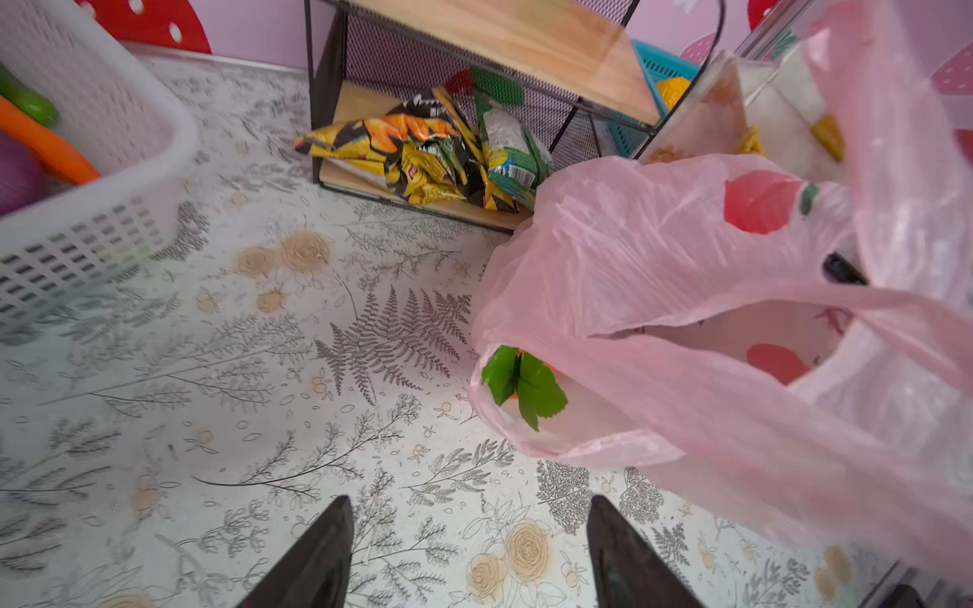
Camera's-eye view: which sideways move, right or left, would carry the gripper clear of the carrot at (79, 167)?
right
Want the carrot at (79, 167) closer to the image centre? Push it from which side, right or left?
left
